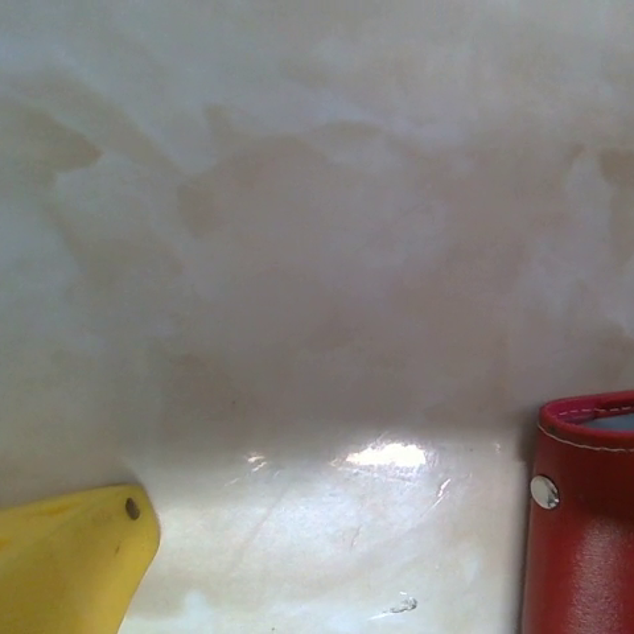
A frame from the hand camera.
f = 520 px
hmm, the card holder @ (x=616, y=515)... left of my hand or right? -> right
